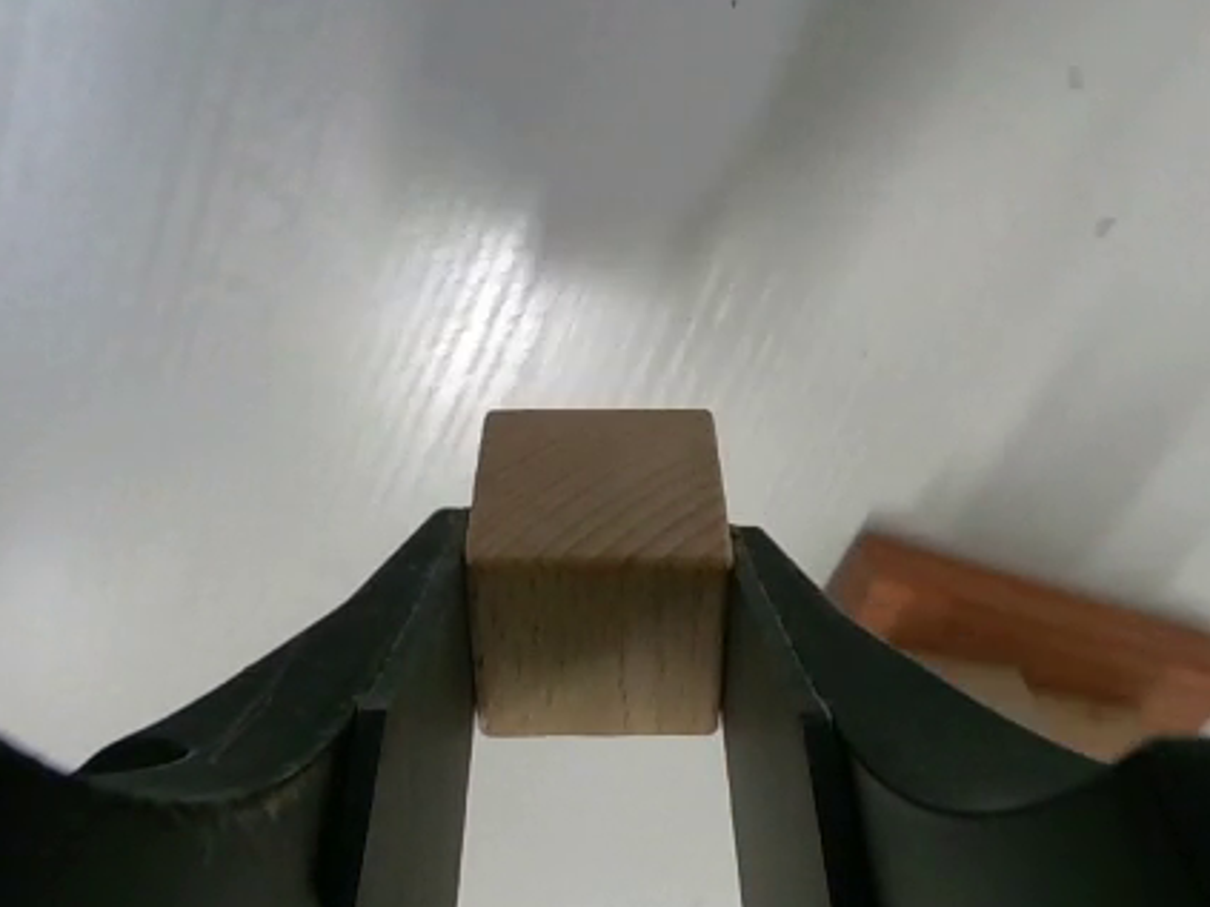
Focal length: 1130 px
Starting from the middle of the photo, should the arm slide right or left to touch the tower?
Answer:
right
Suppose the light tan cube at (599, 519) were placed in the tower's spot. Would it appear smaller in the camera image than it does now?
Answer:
yes
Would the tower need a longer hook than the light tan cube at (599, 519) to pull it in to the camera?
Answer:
yes
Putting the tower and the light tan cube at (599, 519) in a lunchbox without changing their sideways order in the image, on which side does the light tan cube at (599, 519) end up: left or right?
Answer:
left
